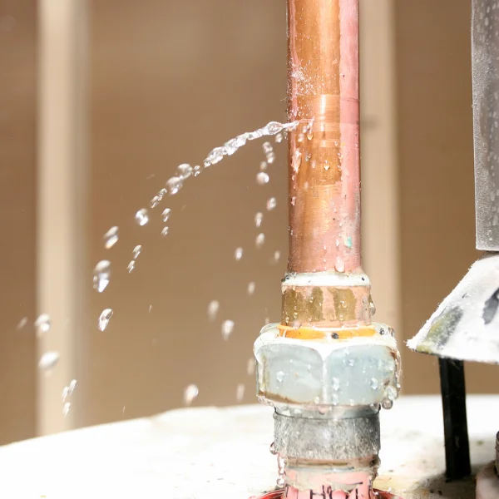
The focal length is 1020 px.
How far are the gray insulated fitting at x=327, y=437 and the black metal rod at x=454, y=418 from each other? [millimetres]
Approximately 74mm.
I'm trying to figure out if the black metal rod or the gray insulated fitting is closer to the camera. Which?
The gray insulated fitting.
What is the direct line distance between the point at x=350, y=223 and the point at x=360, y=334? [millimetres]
Approximately 35mm.
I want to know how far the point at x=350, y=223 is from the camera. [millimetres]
Approximately 320mm.
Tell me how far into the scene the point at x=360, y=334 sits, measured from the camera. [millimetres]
Approximately 314mm.
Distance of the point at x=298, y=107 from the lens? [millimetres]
Approximately 320mm.
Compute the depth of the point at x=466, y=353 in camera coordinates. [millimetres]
Approximately 281mm.
